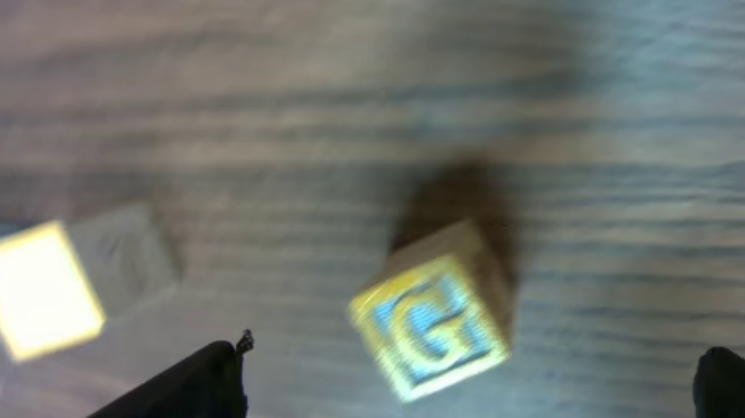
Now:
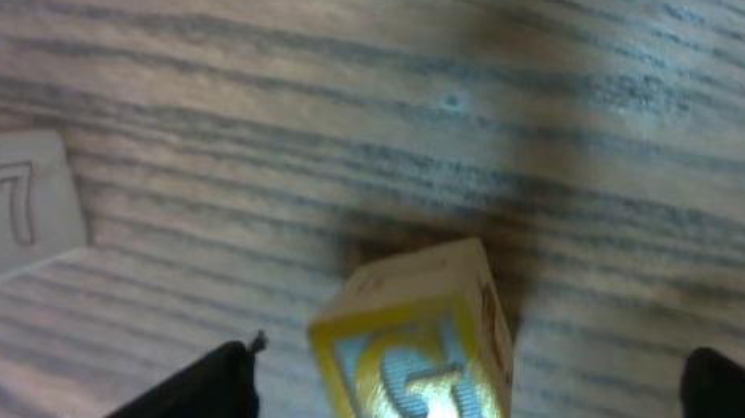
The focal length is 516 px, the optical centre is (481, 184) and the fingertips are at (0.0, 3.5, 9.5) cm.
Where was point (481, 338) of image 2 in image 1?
[476, 287]
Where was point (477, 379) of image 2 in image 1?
[478, 317]
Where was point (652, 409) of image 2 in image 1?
[637, 326]
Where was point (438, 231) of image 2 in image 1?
[441, 220]
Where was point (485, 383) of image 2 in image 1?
[484, 319]
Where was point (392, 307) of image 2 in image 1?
[407, 276]
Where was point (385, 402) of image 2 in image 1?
[416, 348]
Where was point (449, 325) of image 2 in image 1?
[450, 282]
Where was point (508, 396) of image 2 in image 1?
[508, 330]
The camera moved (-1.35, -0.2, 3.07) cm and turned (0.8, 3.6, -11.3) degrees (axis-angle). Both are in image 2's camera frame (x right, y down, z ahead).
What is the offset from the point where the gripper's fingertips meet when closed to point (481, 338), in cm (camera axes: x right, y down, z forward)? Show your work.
Same point in image 1: (476, 287)
Lens distortion: small
With the camera's turn undone = (476, 287) rotated by (-0.8, -3.6, 11.3) degrees = (423, 289)
Disparity in x = 423 - 481 = -58 px
Pixels from centre = 423 - 481 = -58 px
Depth = (focal length * move right - pixels from centre * move ahead) / disparity = (516 * (-1.35) - (-58) * 3.07) / (-58) = (-696.6 - (-178.06)) / (-58) = -518.54 / (-58) = 8.9 cm
Right of the camera = (x - centre x) * depth / focal length = (481 - 481) * 8.9 / 516 = 0.0 cm
Down from the camera = (y - centre y) * depth / focal length = (338 - 184) * 8.9 / 516 = 2.7 cm
From the fingertips = (right, down, depth) - fingertips = (0.0, 2.7, 8.9) - (0.0, 3.5, 9.5) = (0.0, -0.8, -0.6) cm
Between the fingers? yes
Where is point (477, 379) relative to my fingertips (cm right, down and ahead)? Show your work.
Same point in image 1: (478, 317)
Lens distortion: small
With the camera's turn undone = (478, 317) rotated by (-0.8, -3.6, 11.3) degrees = (419, 319)
Disparity in y = 319 - 379 = -60 px
Pixels from centre = 319 - 184 = 135 px
Depth = (focal length * move down - pixels from centre * move ahead) / disparity = (516 * (-0.2) - 135 * 3.07) / (-60) = (-103.2 - 414.45) / (-60) = -517.65 / (-60) = 8.6 cm
Right of the camera = (x - centre x) * depth / focal length = (477 - 481) * 8.6 / 516 = -0.1 cm
Down from the camera = (y - centre y) * depth / focal length = (379 - 184) * 8.6 / 516 = 3.2 cm
From the fingertips = (right, down, depth) - fingertips = (-0.1, 3.2, 8.6) - (0.0, 3.5, 9.5) = (-0.1, -0.3, -0.9) cm
Between the fingers? yes
